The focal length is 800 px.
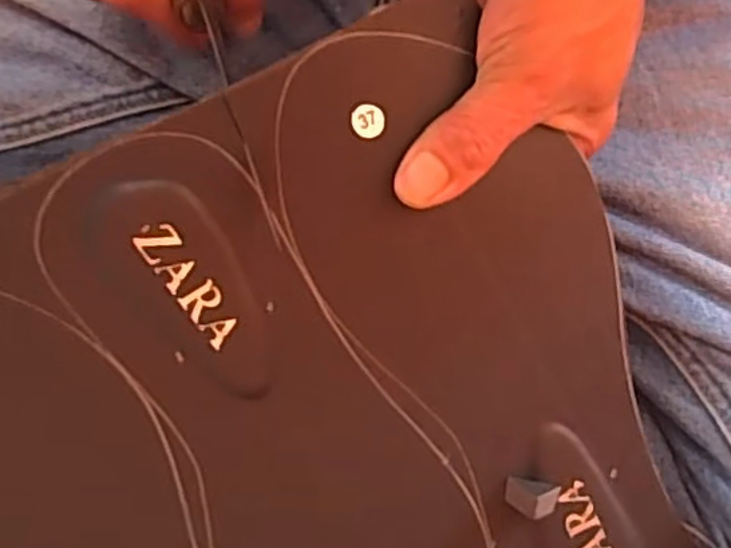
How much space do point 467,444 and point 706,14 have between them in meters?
0.221

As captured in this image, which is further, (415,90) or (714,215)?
(714,215)

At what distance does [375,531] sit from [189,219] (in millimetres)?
133

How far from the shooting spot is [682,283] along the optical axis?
0.317 m

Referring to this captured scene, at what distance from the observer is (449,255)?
274 millimetres

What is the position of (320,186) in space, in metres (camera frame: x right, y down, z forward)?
(-0.013, -0.028, 0.264)

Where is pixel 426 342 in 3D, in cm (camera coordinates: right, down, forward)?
(2.3, 2.4, 28.0)

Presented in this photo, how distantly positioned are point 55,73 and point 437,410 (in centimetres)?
21.7

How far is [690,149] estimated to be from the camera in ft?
1.098

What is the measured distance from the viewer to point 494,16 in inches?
9.86

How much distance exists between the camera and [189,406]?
11.05 inches

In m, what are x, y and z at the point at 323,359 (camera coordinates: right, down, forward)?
(-0.013, 0.030, 0.280)

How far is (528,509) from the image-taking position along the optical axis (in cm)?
28.6

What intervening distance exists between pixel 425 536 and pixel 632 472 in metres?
0.081

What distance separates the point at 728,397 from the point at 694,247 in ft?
0.211

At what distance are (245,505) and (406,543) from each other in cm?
6.1

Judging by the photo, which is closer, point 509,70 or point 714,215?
point 509,70

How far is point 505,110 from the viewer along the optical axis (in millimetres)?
248

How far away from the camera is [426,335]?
0.918 feet

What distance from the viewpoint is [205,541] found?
0.293m
